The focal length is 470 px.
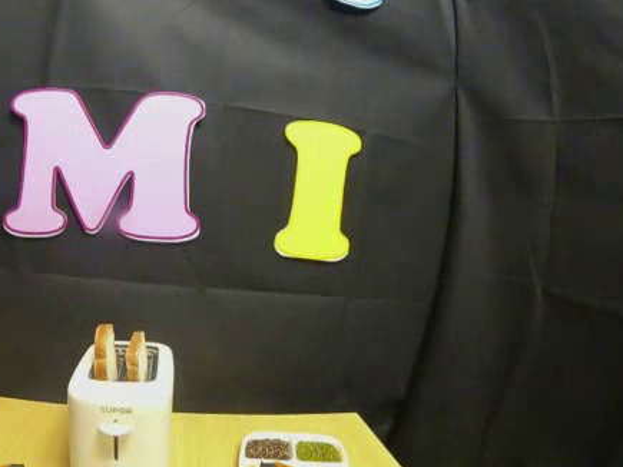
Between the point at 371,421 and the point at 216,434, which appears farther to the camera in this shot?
the point at 371,421

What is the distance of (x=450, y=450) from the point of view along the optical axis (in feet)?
3.073

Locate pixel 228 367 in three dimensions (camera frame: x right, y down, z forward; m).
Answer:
(-0.147, 0.287, 0.837)

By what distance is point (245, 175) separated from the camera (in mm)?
856

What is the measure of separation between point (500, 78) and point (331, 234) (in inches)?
23.82

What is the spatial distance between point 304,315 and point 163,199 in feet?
1.198

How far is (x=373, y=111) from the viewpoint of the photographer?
96.9cm

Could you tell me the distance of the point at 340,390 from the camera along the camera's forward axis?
940 millimetres

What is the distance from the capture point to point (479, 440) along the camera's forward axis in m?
0.900

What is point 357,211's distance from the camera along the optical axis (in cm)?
94.5

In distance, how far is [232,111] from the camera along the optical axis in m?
0.853

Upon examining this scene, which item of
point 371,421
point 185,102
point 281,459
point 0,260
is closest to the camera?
point 281,459

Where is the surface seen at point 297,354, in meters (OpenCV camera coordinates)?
(-0.020, 0.268, 0.895)

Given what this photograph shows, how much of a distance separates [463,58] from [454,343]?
29.83 inches

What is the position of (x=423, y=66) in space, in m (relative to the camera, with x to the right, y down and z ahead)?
(0.290, -0.441, 1.029)

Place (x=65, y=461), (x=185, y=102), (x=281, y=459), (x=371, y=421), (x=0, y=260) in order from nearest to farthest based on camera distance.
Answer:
(x=65, y=461), (x=281, y=459), (x=0, y=260), (x=185, y=102), (x=371, y=421)

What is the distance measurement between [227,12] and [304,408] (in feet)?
3.082

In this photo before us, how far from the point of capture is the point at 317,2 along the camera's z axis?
0.937 m

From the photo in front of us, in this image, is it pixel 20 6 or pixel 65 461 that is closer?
pixel 65 461

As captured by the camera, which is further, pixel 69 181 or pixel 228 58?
pixel 228 58

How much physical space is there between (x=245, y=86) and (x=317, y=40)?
216 mm

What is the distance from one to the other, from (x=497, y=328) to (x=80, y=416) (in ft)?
2.726

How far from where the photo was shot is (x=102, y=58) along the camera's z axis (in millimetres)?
763
